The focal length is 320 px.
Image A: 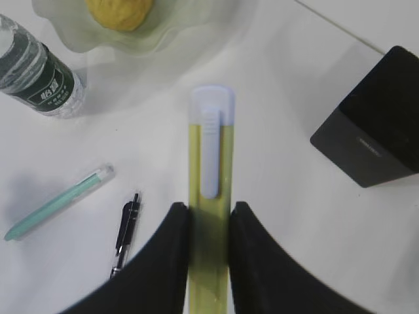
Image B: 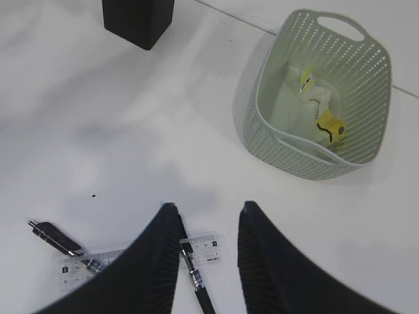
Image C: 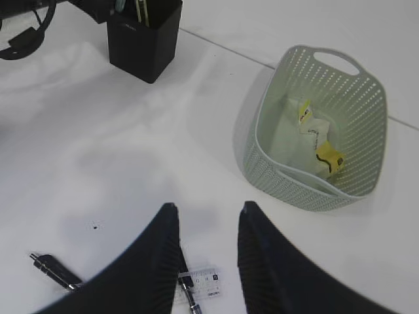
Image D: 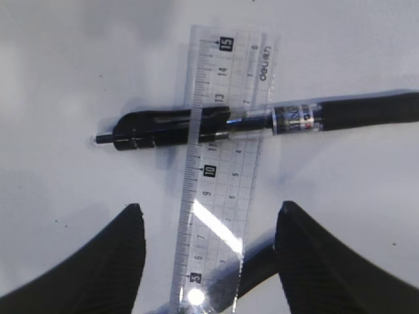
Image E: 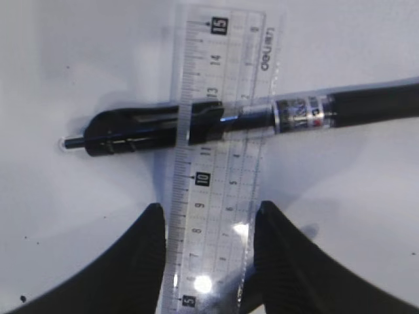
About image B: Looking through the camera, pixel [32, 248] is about 32.2 cm away.
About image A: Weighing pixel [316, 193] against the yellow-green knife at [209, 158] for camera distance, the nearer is the yellow-green knife at [209, 158].
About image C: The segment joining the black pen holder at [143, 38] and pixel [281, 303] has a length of 39.8 cm.
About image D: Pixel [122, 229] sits 9.4 cm from the camera.
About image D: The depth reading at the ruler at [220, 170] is 13.1 cm.
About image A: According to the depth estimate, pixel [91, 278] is 33.3 cm from the camera.
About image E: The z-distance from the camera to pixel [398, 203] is 12.0 cm.
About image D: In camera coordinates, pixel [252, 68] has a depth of 12.7 cm.
